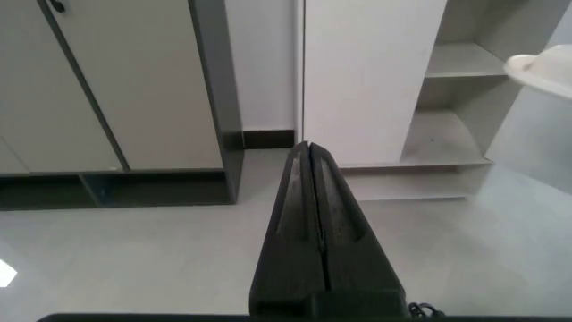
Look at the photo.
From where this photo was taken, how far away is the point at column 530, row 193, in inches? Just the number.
29.5
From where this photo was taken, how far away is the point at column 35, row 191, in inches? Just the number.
30.1
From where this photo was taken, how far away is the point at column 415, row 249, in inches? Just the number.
25.3
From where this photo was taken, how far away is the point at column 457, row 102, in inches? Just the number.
29.8
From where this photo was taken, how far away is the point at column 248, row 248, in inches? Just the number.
25.8
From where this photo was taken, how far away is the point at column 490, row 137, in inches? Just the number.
24.4
